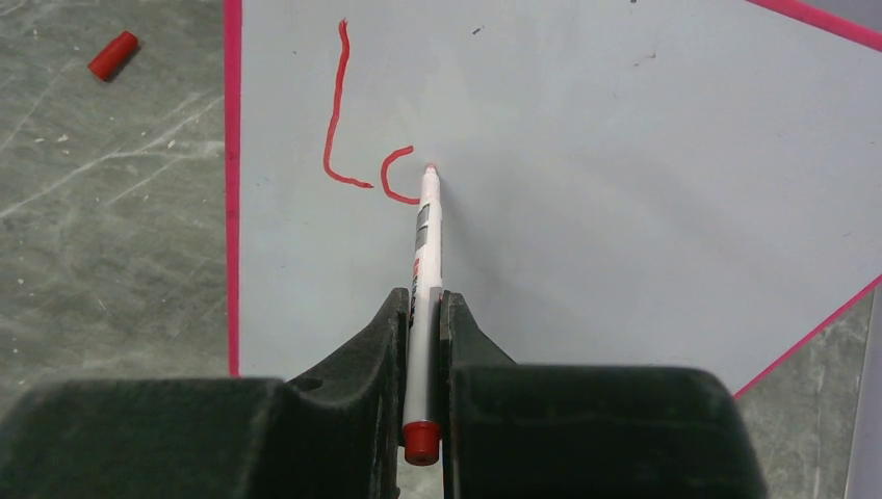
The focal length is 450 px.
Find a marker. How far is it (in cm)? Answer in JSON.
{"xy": [420, 426], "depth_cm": 11.0}
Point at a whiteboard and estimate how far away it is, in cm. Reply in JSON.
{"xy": [647, 134], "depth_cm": 21.1}
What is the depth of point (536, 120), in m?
0.200
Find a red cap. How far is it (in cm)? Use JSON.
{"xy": [121, 47], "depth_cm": 33.4}
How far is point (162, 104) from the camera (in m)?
0.344
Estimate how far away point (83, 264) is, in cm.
30.6
